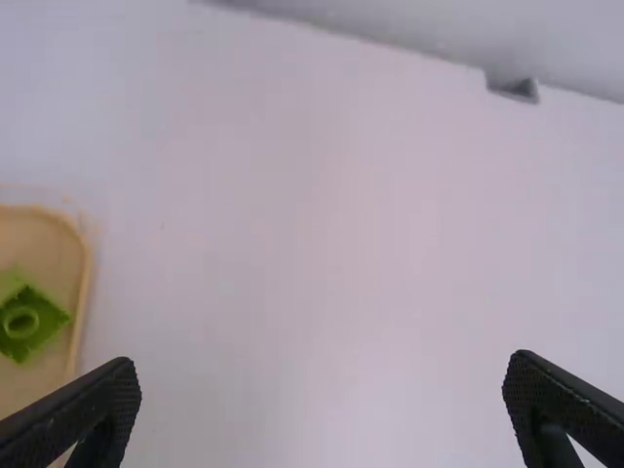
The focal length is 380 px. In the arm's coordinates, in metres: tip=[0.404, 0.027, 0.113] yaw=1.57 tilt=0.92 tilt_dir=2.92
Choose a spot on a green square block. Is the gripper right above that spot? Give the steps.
Green square block: at (29, 323)
Going straight down, the gripper lands at: (251, 397)
Gap right in the picture ≈ -0.118 m
Gap up in the picture ≈ 0.033 m
Picture right, in the arm's axes = (cos(yaw), sin(yaw)) = (cos(1.57), sin(1.57)) = (0.001, 1.000)
Picture up, in the arm's axes = (-sin(yaw), cos(yaw)) = (-1.000, 0.001)
Move = gap right × picture right + gap up × picture up = -0.118 × (0.001, 1.000) + 0.033 × (-1.000, 0.001) = (-0.033, -0.118) m
New position = tip + move = (0.404, 0.027) + (-0.033, -0.118) = (0.371, -0.091) m
Distance to move = √((-0.033)² + (-0.118)²) = 0.123 m
Lined up (within 0.02 m)? 0.123 ≥ 0.02, so no
